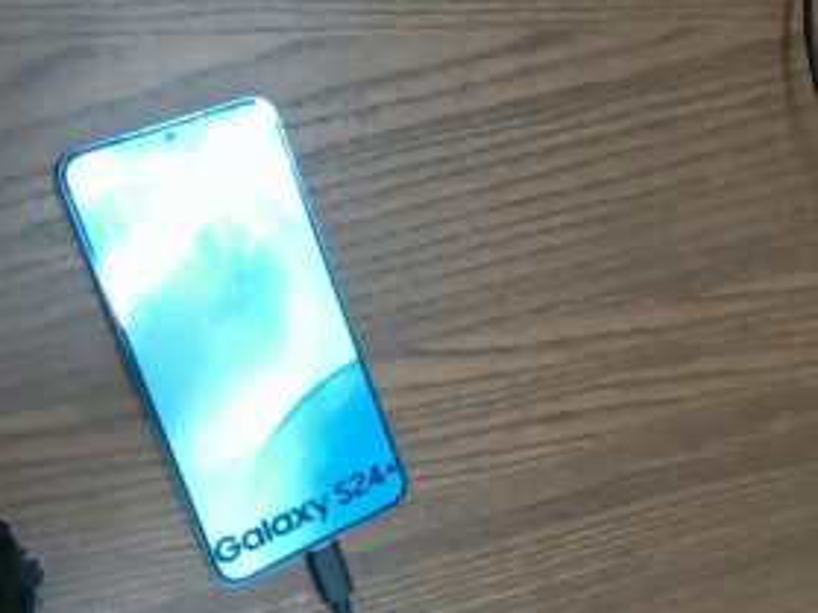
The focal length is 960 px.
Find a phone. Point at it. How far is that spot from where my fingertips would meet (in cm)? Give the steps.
Where the fingertips would meet: at (482, 573), depth ≈ 9.5 cm
Phone: at (186, 192), depth ≈ 32.2 cm
Forward = object depth − fingertip depth = 32.2 − 9.5 = 22.7 cm
Right of the fingertips ≈ -10.2 cm
Down from the fingertips ≈ -4.9 cm
Distance = √(forward² + right² + down²) = √(22.7² + (-10.2)² + (-4.9)²) = 25.4 cm
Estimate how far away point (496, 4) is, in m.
0.387
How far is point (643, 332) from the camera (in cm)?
41.6
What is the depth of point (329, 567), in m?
0.346
